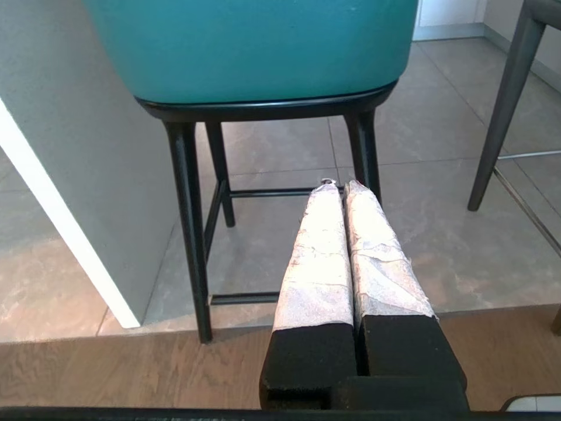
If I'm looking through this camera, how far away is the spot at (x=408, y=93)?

roughly 1.701 metres

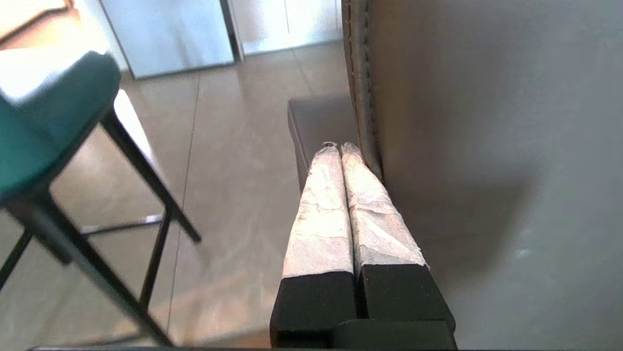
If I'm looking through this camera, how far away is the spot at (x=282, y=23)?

roughly 2.144 metres

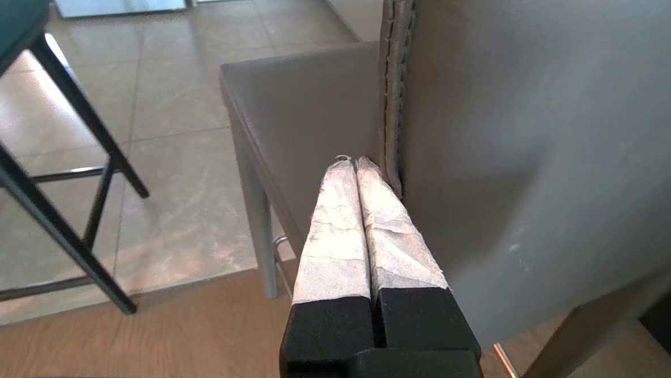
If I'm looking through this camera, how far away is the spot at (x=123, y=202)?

roughly 1.067 metres

